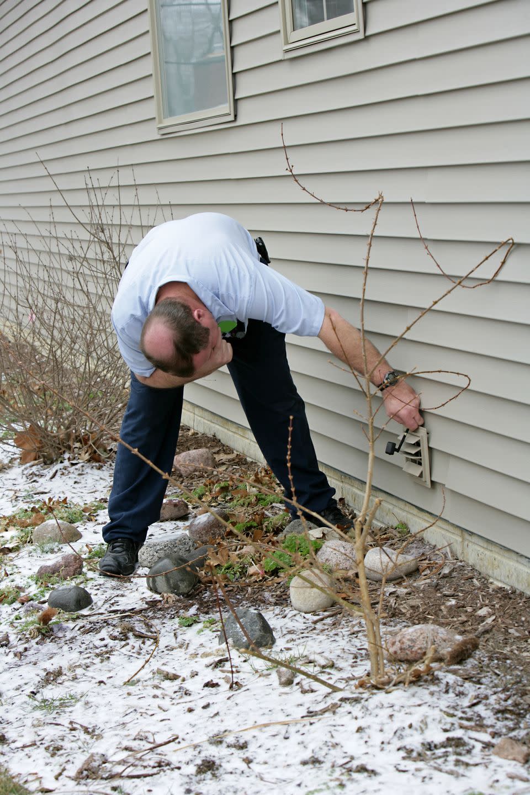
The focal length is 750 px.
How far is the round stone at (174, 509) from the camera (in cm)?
448.0
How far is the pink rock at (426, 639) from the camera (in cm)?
251.8
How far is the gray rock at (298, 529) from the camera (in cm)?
383.2
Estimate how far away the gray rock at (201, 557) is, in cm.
368.2
